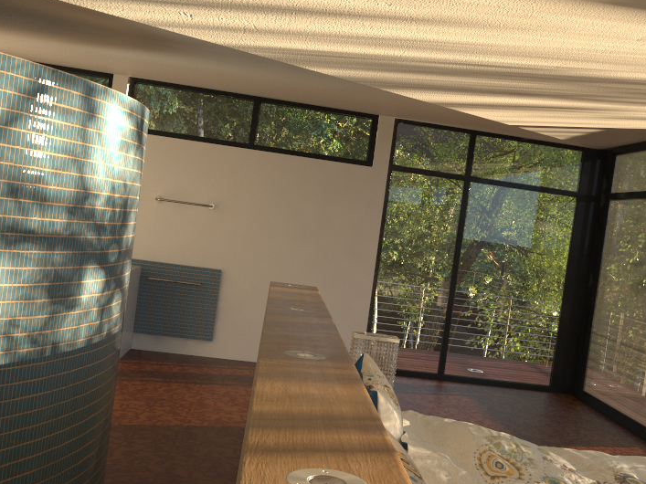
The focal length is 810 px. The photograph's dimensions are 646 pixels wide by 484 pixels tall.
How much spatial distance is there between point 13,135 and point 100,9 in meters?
0.42

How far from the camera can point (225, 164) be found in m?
7.62

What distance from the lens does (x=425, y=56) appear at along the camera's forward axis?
2.95 metres

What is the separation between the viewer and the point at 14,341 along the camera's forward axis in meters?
2.27

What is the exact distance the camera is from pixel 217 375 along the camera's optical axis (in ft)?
22.5

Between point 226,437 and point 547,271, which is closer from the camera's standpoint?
point 226,437

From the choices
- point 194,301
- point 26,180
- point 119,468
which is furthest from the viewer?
point 194,301

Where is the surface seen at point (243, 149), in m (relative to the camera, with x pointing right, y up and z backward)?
(-0.73, 0.86, -7.62)

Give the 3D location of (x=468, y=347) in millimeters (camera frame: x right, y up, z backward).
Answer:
(1438, -1048, -7904)

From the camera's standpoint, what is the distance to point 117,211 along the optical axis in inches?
106

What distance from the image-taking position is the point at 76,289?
2.49 meters

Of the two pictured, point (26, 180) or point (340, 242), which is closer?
point (26, 180)

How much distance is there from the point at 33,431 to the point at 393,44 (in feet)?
5.42

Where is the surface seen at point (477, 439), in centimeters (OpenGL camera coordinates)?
(56, -72, -290)

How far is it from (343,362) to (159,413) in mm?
3167

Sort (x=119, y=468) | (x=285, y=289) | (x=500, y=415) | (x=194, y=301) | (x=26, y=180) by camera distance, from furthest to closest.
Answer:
(x=194, y=301)
(x=500, y=415)
(x=285, y=289)
(x=119, y=468)
(x=26, y=180)

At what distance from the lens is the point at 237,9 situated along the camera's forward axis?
2271 mm

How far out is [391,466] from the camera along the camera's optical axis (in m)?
1.53

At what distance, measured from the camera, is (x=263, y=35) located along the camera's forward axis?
2.60 meters

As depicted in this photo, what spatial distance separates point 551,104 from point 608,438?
10.2ft

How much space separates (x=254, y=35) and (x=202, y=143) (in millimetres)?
5088

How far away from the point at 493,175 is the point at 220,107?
270 cm

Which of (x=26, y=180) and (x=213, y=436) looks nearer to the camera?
(x=26, y=180)
